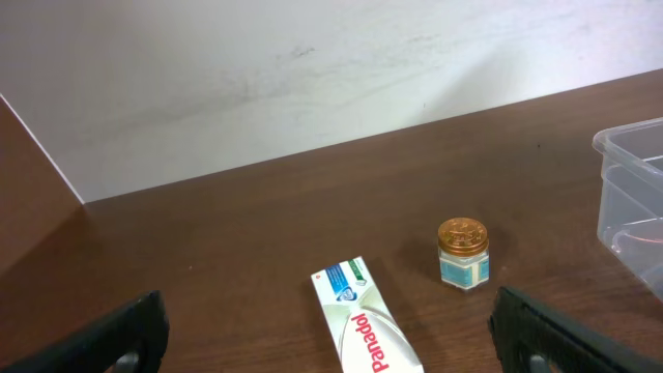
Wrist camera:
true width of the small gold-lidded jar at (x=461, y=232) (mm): 39
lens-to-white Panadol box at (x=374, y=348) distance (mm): 234
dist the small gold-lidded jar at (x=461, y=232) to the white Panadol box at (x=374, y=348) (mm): 116
